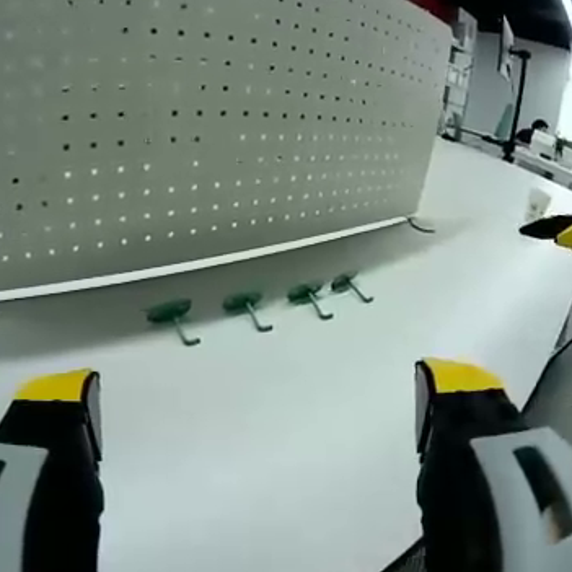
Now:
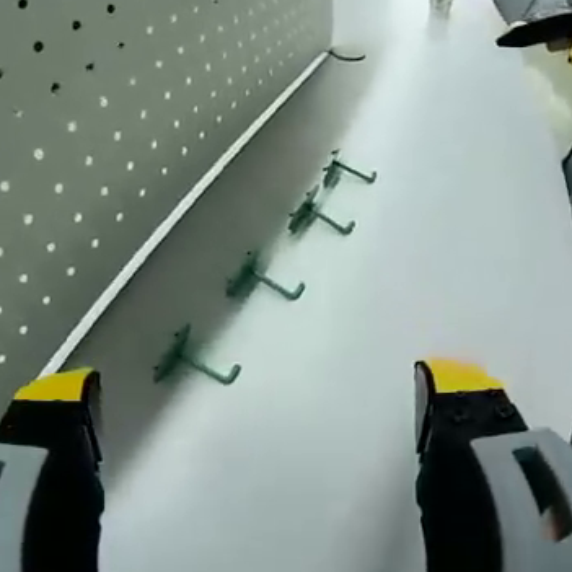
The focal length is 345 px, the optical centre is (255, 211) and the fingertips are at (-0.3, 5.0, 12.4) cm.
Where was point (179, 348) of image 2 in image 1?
[174, 313]
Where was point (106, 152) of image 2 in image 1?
[183, 192]
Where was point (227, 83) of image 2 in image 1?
[287, 199]
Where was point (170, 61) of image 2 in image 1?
[248, 163]
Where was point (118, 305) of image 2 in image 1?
[143, 282]
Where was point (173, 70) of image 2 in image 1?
[248, 170]
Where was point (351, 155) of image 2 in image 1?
[364, 282]
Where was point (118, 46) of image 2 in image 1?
[219, 137]
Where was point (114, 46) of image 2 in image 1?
[216, 136]
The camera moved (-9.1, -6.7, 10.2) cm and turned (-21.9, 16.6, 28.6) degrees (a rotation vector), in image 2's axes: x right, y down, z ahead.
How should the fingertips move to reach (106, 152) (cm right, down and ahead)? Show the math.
Match in image 1: (183, 192)
Lens distortion: too large to triangulate
Estimated depth: about 20.2 cm
Right of the camera: about -9.4 cm
Down from the camera: about -3.7 cm
Offset = (right, down, depth) - fingertips = (-9.4, -3.7, 20.2) - (-0.3, 5.0, 12.4) = (-9.1, -8.7, 7.8) cm
Would closing now pinch that exact spot? no
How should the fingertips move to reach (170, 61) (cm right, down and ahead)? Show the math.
Match in image 1: (248, 163)
Lens distortion: too large to triangulate
Estimated depth: about 22.3 cm
Right of the camera: about -6.0 cm
Down from the camera: about -10.7 cm
Offset = (right, down, depth) - fingertips = (-6.0, -10.7, 22.3) - (-0.3, 5.0, 12.4) = (-5.7, -15.7, 9.9) cm
Would closing now pinch that exact spot? no
